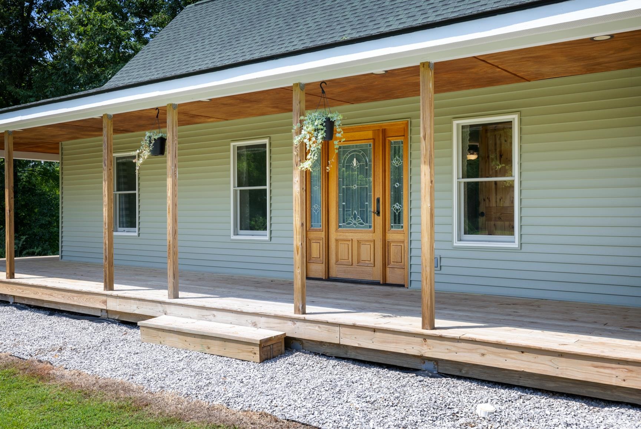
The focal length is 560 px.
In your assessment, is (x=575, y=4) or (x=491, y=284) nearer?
(x=575, y=4)

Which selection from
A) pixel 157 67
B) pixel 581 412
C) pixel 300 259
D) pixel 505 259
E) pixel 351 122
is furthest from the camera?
pixel 157 67

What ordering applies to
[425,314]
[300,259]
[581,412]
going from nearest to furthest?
[581,412], [425,314], [300,259]

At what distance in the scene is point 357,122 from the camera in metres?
7.00

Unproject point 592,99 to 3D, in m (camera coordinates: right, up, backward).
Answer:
(2.63, 1.11, -5.41)

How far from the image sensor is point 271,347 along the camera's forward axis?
16.0ft

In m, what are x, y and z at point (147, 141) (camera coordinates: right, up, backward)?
(-2.26, 0.96, -7.32)

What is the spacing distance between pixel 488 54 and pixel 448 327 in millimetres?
2118

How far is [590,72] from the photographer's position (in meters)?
5.35

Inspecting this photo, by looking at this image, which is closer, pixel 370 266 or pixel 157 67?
pixel 370 266

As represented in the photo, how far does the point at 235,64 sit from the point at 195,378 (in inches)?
112

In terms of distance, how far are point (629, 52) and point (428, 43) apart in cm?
177

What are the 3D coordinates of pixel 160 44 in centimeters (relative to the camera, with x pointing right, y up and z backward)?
(-268, 284, -939)

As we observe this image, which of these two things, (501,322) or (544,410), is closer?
(544,410)

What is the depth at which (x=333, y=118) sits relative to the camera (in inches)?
199

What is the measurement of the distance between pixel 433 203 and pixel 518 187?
1.94m

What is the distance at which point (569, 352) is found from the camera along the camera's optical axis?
143 inches

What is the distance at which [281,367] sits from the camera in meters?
4.63

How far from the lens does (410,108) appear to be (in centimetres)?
658

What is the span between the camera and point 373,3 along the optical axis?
6750 millimetres

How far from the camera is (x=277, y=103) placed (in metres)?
6.66

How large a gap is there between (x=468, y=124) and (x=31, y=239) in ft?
49.8

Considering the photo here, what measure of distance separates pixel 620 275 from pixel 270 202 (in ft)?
14.5
